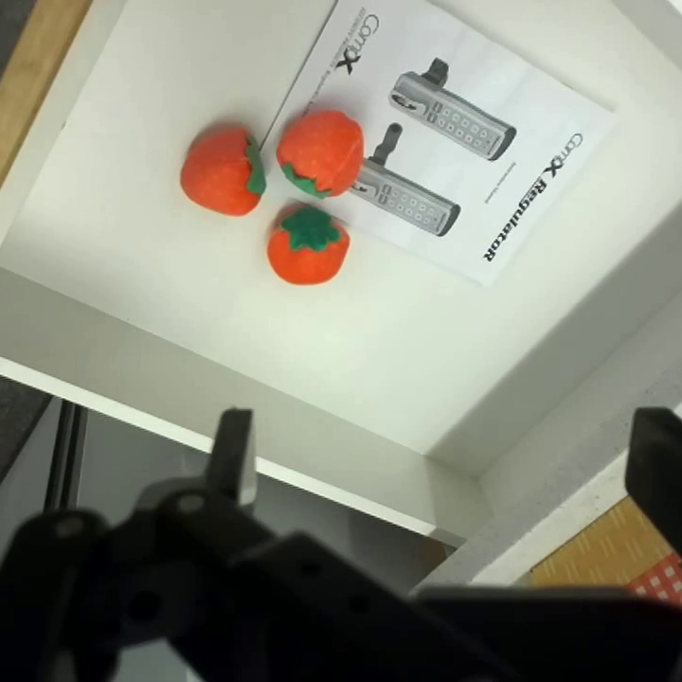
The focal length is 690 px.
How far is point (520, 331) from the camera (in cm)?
57.2
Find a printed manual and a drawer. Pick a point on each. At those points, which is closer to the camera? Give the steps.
Printed manual: pixel (529, 124), depth ≈ 46.7 cm
Drawer: pixel (379, 350), depth ≈ 56.8 cm
Compare the depths: 46.7 < 56.8
Closer: printed manual
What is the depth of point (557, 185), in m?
0.497
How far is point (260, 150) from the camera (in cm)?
45.4
